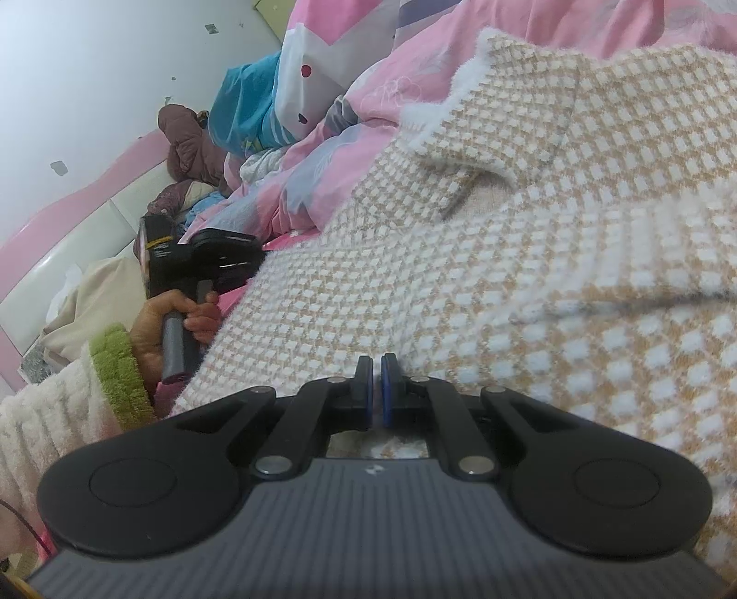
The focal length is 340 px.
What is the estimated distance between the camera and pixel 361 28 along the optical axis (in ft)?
1.185

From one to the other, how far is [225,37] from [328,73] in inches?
72.85

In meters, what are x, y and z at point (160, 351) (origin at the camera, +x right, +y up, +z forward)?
(-0.214, -0.061, 0.287)

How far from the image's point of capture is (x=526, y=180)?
0.171m

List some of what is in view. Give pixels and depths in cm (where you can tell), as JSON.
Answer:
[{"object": "beige-and-white checked knit sweater", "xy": [529, 257]}, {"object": "pink-and-cream headboard", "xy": [78, 239]}, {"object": "green cuff", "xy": [116, 367]}, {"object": "turquoise cloth", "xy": [244, 111], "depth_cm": 61.8}]

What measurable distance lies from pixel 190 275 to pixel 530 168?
1.091ft

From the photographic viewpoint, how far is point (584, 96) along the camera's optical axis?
142 millimetres

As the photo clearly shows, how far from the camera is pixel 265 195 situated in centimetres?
53.3

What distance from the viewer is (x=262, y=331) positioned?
0.230 metres

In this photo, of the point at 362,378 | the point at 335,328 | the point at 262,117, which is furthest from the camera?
the point at 262,117

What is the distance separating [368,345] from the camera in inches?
6.47

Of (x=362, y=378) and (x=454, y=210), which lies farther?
(x=454, y=210)

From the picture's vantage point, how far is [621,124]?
12.6 cm

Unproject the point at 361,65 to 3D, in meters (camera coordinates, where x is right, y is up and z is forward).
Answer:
(-0.021, 0.312, 0.405)

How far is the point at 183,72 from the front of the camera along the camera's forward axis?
132.2 cm

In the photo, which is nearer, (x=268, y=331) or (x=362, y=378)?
(x=362, y=378)

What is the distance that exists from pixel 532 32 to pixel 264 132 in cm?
55.6

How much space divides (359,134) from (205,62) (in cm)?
179.1
